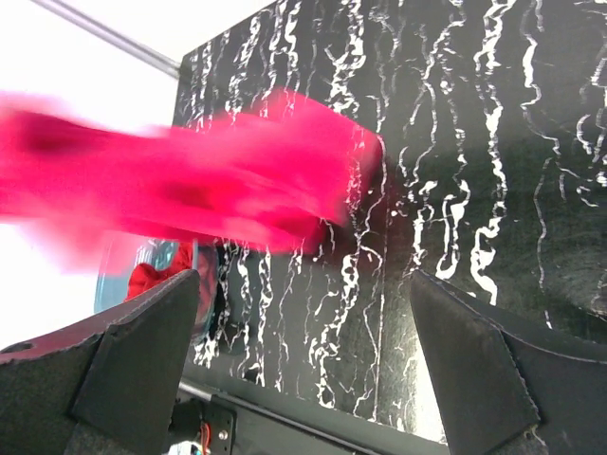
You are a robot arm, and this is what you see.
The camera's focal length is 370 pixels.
**Question:** What's the z-distance of the spot at pixel column 281, row 364 from the camera, in m? Roughly is fine. Number only.
**Answer:** 0.55

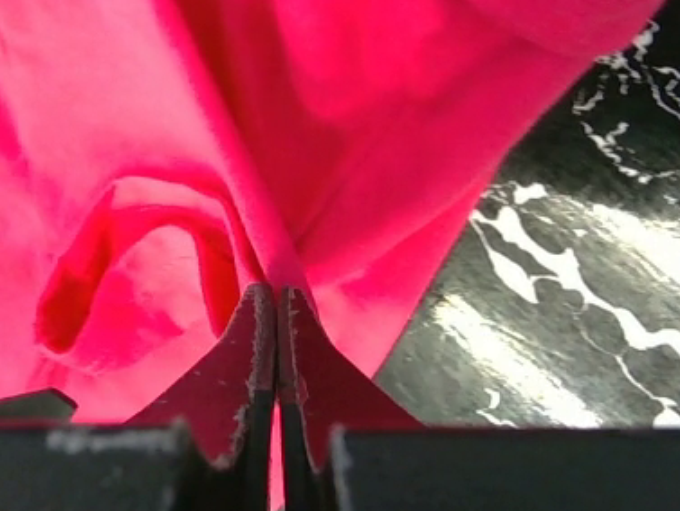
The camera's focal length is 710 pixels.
**Question:** What's the z-distance of the spot at pixel column 569, row 455 from the camera, in m? Roughly is fine. Number only.
**Answer:** 0.04

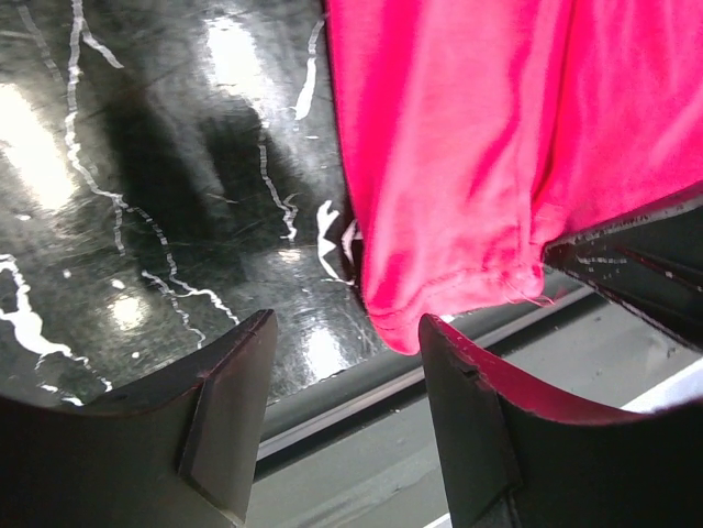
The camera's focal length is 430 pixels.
**Question:** What's the z-distance of the spot at pixel column 333, row 373 from the camera, in m? Roughly is fine. Number only.
**Answer:** 0.20

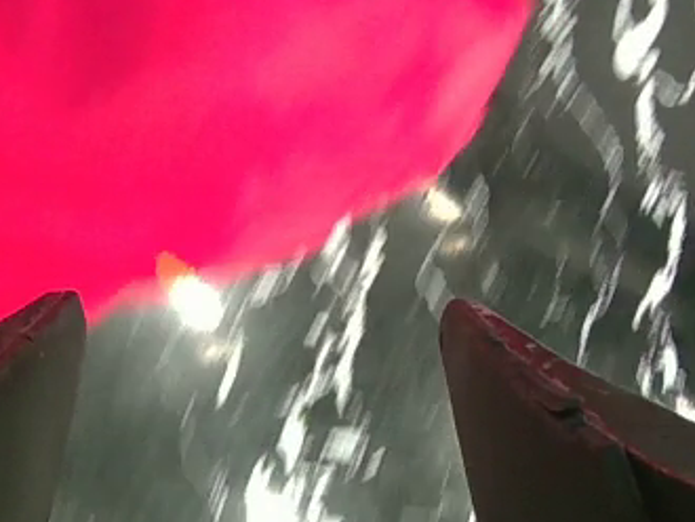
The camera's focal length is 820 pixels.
**Question:** What's the z-distance of the spot at pixel column 228, row 438 from the camera, in m? Roughly is fine. Number only.
**Answer:** 0.27

